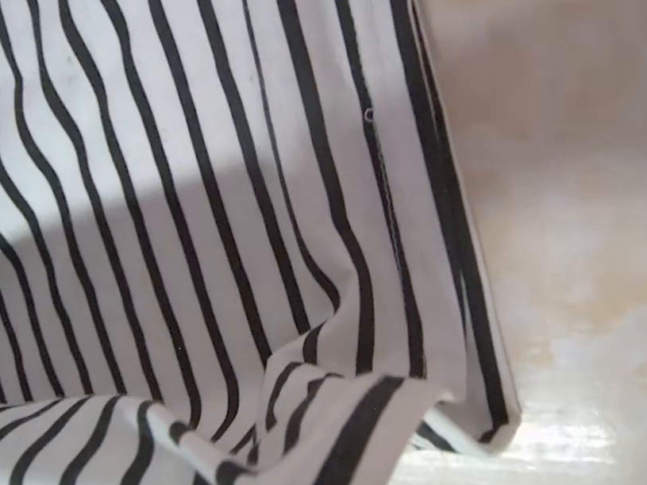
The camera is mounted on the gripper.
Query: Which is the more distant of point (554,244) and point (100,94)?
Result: Point (100,94)
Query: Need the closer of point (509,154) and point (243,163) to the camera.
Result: Point (509,154)
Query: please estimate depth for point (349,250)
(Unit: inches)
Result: ~6.9 in
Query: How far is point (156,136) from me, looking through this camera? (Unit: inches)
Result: ~7.8 in
